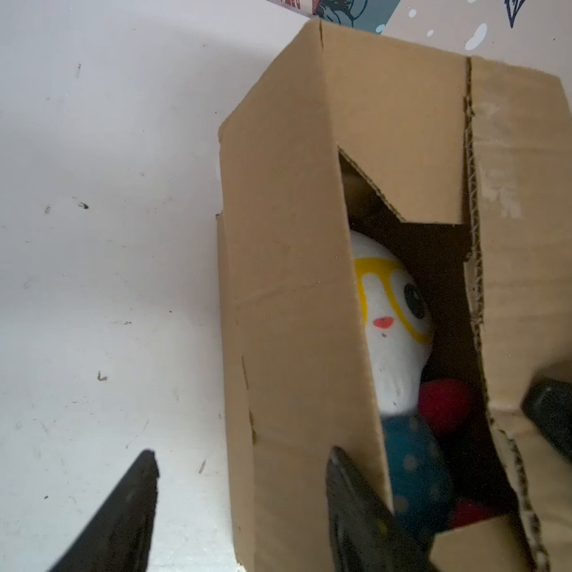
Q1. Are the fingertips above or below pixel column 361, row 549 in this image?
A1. above

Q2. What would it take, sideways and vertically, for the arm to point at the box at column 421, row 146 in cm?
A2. 7.6 centimeters right; 7.4 centimeters up

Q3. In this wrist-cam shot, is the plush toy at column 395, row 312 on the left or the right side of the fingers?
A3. right

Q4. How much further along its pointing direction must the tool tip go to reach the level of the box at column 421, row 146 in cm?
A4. 7.8 centimeters

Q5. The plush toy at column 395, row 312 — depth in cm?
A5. 16.9 centimeters

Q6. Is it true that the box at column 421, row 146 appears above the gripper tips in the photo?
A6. yes

